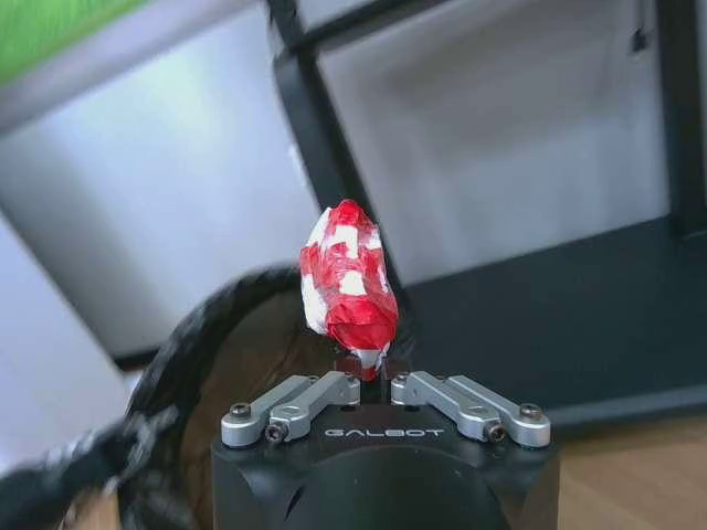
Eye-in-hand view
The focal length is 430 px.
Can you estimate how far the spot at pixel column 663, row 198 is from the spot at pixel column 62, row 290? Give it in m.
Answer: 1.456
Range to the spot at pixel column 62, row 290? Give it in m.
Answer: 1.194
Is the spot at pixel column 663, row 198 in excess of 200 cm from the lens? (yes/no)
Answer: No.
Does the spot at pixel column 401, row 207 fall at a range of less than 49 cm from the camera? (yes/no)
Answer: No.
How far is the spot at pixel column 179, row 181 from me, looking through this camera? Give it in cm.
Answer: 97.4
